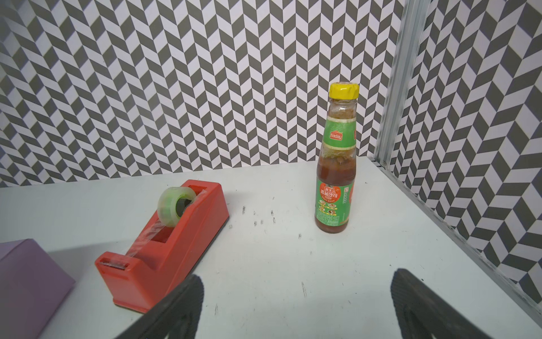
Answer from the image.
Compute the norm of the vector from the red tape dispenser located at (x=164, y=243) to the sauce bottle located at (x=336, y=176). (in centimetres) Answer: roughly 22 centimetres
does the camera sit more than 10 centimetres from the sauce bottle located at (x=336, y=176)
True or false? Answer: true
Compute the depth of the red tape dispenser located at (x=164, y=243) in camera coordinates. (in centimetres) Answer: roughly 21 centimetres
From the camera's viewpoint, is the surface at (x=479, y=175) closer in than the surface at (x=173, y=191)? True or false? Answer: false
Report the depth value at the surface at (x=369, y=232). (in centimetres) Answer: roughly 29 centimetres
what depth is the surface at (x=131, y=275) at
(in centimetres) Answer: roughly 17 centimetres
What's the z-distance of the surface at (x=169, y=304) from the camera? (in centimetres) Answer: roughly 7 centimetres
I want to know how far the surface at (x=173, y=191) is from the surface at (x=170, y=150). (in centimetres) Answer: roughly 27 centimetres
